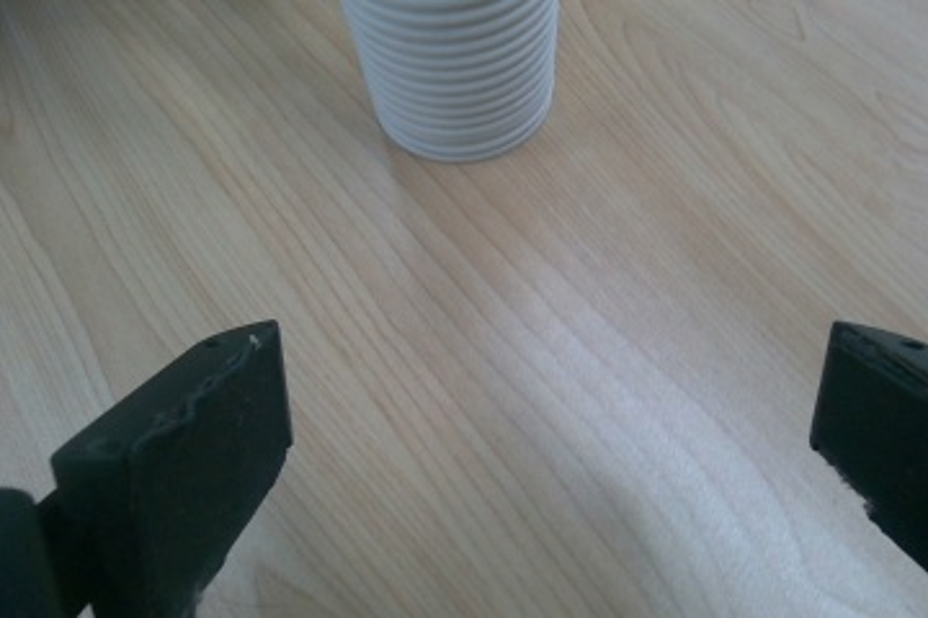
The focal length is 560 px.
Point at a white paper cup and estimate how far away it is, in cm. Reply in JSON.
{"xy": [457, 55], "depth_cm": 16.7}
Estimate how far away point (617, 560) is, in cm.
16.1
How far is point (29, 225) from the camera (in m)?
0.215
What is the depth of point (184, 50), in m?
0.247
